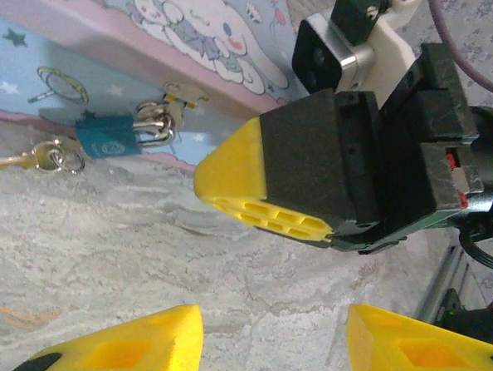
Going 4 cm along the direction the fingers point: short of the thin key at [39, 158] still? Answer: Yes
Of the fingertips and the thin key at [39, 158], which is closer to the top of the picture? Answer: The thin key at [39, 158]
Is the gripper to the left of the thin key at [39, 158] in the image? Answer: No
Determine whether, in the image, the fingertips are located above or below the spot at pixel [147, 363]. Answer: Above
